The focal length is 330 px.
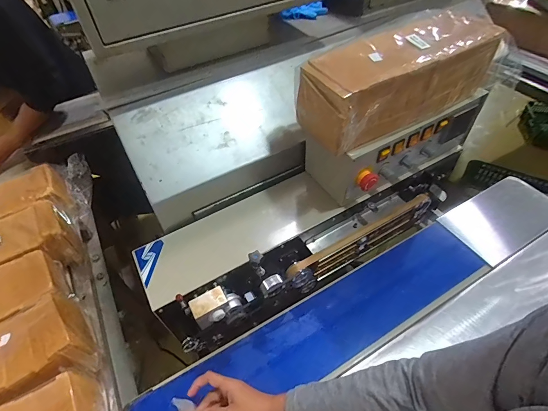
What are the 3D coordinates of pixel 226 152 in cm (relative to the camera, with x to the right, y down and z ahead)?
(-9.3, -10.5, 64.2)

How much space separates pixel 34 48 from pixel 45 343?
3.094 ft

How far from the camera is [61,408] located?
0.486 meters

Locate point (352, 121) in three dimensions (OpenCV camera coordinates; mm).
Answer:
(121, -128, 502)

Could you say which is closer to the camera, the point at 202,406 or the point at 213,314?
the point at 202,406

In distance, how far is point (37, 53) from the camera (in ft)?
3.390

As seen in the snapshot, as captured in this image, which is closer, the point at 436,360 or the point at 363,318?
the point at 436,360

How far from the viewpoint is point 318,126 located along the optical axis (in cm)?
55.8

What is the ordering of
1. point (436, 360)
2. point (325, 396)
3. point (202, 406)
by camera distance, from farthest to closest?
point (202, 406)
point (325, 396)
point (436, 360)

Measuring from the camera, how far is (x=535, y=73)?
980 mm

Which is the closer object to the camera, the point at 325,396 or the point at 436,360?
the point at 436,360

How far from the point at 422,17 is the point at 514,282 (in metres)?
0.545

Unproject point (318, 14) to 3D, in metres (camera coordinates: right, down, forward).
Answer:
(0.116, -0.495, 0.850)

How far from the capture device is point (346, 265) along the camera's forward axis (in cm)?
71.8

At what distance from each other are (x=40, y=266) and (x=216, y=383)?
0.466 metres

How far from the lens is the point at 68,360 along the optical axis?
22.19 inches

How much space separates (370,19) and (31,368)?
102.1 centimetres

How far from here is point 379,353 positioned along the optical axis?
23.46 inches

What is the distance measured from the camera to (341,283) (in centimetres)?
70.3

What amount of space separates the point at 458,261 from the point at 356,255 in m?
0.213

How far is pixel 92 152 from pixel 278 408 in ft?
4.037

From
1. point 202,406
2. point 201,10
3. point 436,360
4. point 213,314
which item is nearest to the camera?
point 436,360

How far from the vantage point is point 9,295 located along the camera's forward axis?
0.630 m
